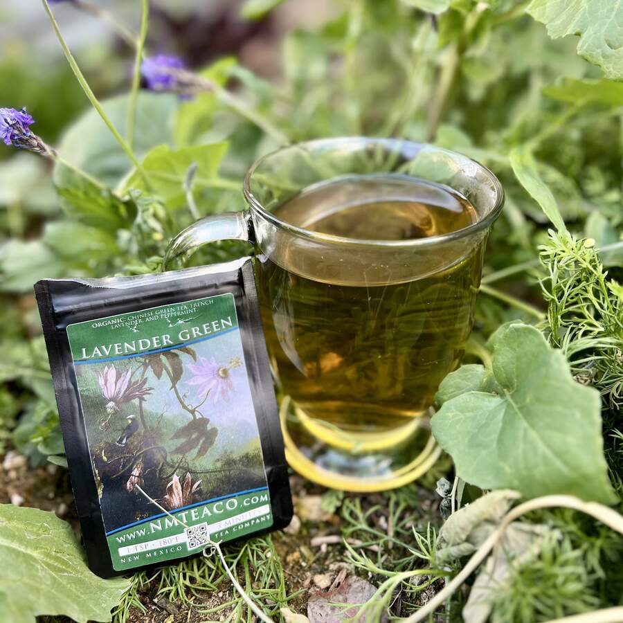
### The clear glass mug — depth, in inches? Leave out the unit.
12.8

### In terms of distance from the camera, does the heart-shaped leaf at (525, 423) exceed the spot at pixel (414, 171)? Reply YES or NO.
NO

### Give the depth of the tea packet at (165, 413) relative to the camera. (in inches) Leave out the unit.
13.1

